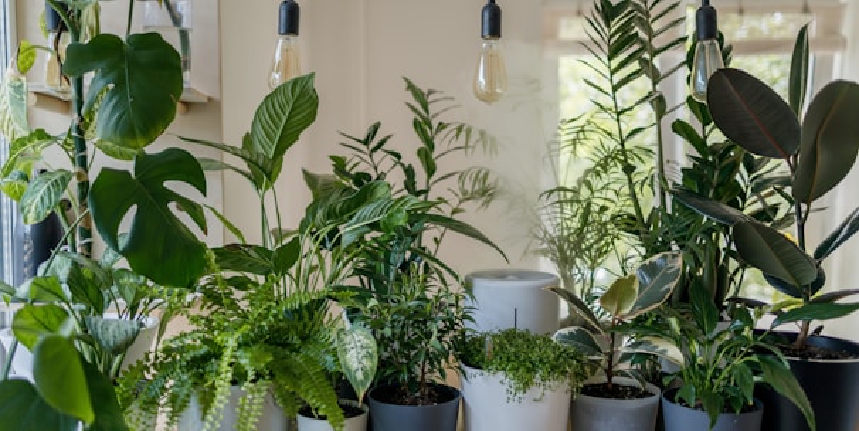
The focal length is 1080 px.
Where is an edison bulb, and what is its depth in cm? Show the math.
Pixel: (491, 73)
Edge pixels: (489, 102), (492, 38)
Size in pixels = √((492 - 489)² + (102 - 38)²) = 64 px
Actual size ≈ 12.4 cm
Distance = focal length × actual size / size in pixels = 1080 × 12.4 / 64 = 209.2 cm
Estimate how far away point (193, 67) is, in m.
2.416
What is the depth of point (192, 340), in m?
1.610
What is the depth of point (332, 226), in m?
1.699
